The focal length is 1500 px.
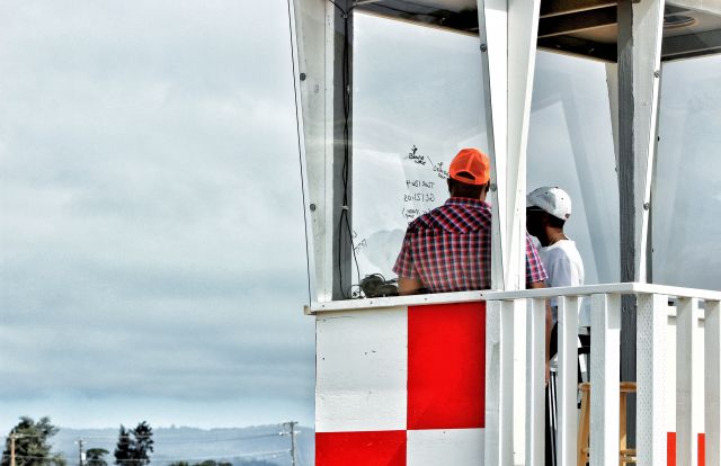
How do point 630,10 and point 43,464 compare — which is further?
point 43,464

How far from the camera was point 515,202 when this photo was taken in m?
5.84

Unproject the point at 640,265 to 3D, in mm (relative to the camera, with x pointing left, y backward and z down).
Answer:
(-1170, -6254, 134)

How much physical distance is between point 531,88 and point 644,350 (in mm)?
1177

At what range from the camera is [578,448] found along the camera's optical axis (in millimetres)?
6047

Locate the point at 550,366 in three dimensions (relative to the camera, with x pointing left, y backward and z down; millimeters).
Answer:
(-771, -6078, 542)

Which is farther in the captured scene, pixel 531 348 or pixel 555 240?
pixel 555 240

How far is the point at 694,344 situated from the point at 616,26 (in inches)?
67.1

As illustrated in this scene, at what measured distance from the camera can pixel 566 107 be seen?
6.79 meters

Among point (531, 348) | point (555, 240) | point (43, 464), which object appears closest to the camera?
point (531, 348)

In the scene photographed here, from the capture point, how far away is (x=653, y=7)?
637 cm

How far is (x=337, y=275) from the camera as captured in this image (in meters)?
6.37

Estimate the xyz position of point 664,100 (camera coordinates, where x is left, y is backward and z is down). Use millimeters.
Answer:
(-1366, -6734, -596)

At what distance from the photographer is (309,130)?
6512mm

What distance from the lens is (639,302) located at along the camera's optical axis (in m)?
5.32

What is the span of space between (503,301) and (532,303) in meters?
0.16

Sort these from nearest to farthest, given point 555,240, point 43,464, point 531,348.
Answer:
1. point 531,348
2. point 555,240
3. point 43,464

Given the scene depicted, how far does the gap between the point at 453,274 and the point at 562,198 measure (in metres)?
0.87

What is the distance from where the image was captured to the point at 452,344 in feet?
19.1

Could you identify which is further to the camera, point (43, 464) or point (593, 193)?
point (43, 464)

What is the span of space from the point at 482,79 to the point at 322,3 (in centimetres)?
99

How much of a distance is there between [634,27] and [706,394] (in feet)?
5.49

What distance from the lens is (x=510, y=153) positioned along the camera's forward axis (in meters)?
5.87
